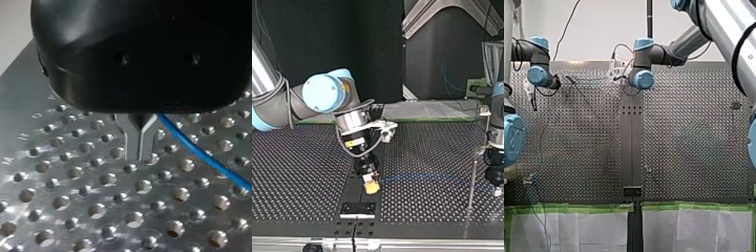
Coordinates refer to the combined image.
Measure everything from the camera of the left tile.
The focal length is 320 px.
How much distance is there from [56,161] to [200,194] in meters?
0.085

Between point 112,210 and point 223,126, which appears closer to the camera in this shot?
point 112,210

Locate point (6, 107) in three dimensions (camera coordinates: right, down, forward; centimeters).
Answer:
(-8.4, -1.3, 22.4)

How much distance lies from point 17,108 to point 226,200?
0.149 m

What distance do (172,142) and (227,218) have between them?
0.184 feet

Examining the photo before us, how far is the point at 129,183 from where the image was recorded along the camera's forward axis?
176mm

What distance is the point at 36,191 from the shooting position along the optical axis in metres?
0.174

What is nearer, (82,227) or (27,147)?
(82,227)

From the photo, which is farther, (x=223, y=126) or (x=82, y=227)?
(x=223, y=126)

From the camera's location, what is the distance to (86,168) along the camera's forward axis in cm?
18.4

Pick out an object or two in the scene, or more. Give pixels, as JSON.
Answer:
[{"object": "blue cable", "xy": [227, 173]}]

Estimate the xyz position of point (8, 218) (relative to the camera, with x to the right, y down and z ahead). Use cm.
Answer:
(-6.0, 4.8, 16.2)

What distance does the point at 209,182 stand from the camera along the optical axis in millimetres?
175

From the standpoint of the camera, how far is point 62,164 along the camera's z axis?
0.613 ft

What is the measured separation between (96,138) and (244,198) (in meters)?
0.092

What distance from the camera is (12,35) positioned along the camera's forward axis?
308mm

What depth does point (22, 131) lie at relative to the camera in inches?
8.16

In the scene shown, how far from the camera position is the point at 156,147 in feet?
0.635
